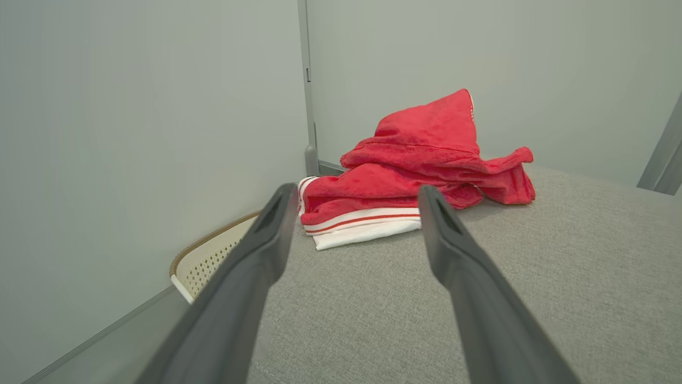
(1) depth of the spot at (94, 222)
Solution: 48.6 cm.
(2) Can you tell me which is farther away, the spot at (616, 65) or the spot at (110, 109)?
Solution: The spot at (616, 65).
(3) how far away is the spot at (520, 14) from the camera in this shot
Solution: 63.4 cm.
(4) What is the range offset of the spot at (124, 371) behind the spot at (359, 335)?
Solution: 33.1 cm.
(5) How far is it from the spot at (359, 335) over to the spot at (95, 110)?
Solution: 49.3 cm.
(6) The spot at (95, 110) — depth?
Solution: 43.7 cm.
